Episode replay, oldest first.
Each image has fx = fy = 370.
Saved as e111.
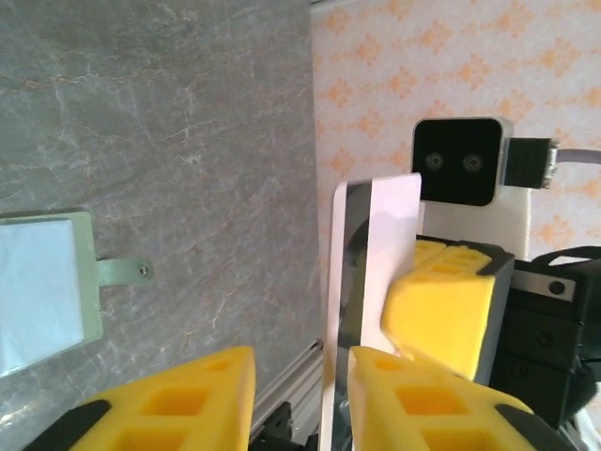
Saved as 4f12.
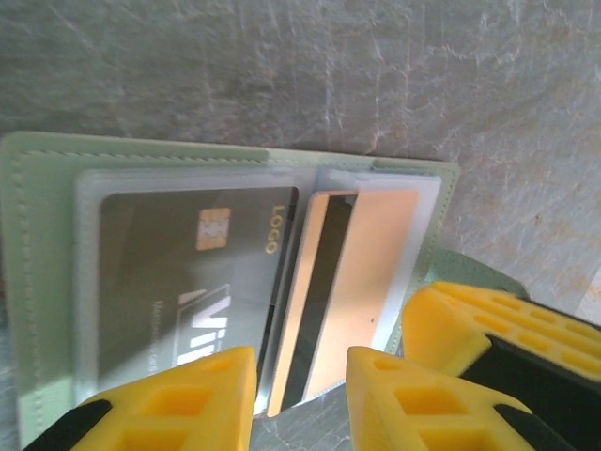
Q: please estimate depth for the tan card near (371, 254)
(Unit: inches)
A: 5.2 inches.
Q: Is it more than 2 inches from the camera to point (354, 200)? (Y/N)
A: Y.
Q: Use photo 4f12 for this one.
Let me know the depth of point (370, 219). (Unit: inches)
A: 4.8 inches.
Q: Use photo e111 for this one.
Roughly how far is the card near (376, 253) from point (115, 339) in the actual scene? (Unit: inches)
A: 11.6 inches.
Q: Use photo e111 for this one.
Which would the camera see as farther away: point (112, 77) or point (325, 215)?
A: Point (325, 215).
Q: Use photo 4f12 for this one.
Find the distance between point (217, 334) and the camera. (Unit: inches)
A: 4.3 inches.
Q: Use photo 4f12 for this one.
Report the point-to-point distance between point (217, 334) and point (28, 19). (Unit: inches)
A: 3.3 inches.
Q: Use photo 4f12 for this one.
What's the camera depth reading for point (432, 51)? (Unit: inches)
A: 5.0 inches.
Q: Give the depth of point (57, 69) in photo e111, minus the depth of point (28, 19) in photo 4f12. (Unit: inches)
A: 8.3 inches.
